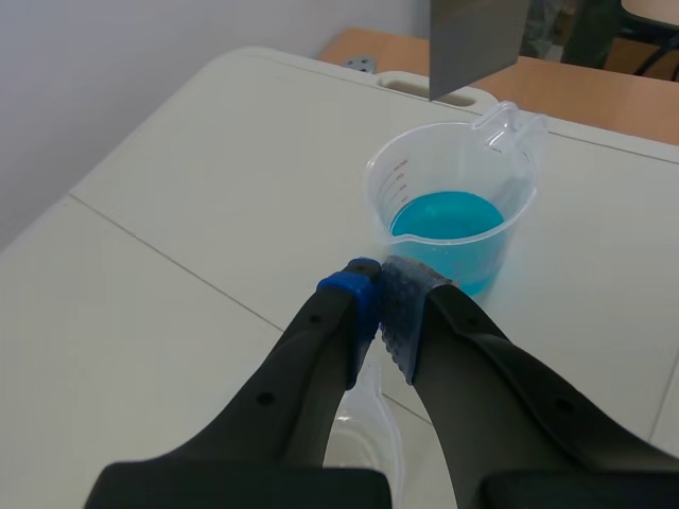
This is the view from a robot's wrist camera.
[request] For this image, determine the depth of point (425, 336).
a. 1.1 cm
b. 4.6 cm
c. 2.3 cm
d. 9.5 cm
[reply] d. 9.5 cm
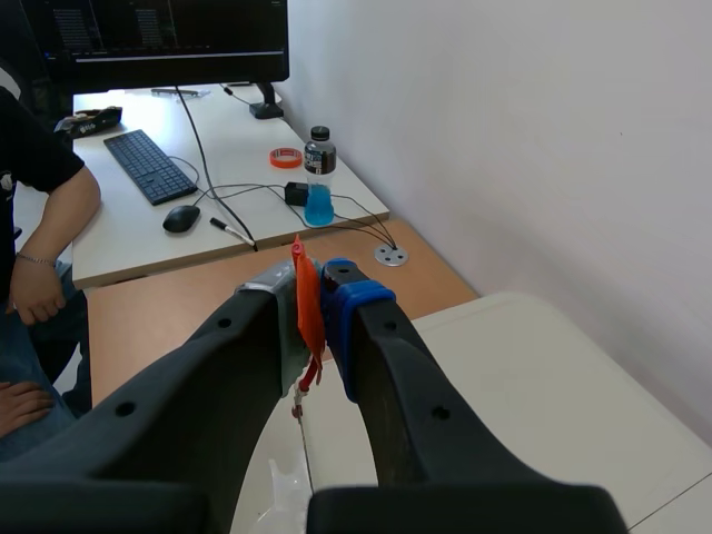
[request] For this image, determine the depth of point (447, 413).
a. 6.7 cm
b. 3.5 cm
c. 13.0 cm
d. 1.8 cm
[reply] a. 6.7 cm
